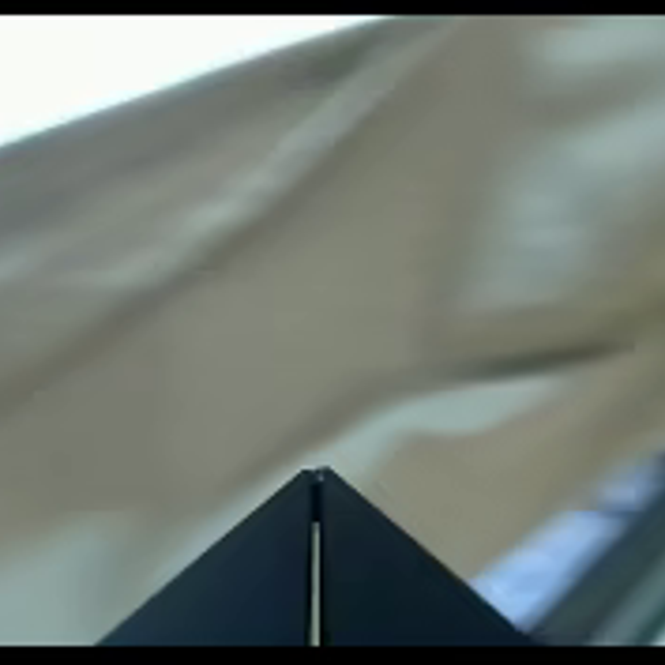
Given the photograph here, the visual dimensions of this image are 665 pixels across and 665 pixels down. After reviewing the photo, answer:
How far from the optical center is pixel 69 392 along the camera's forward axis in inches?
13.02

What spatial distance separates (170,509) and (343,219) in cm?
14.4

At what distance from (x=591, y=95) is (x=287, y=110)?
17.4cm

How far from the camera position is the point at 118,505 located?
332 millimetres

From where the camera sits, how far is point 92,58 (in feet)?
1.163

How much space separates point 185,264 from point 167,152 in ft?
0.152

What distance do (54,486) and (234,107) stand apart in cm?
17.1

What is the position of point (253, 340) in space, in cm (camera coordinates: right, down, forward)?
(-3.2, 0.3, 36.6)

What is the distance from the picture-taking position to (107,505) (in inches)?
13.01

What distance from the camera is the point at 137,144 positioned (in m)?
0.356

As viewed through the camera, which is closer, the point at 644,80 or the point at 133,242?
the point at 133,242

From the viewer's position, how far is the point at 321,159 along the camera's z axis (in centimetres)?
39.2

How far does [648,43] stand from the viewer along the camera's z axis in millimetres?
490

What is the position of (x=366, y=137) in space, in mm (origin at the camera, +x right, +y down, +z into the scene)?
(15, -87, 405)

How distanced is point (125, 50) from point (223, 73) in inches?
1.62

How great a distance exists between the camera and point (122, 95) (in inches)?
14.06

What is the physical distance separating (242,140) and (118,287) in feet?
0.273

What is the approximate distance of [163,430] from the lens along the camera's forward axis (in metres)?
0.344

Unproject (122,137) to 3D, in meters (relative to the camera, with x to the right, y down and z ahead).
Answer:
(-0.083, -0.077, 0.354)

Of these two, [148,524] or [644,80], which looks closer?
[148,524]

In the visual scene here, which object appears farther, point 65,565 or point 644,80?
point 644,80
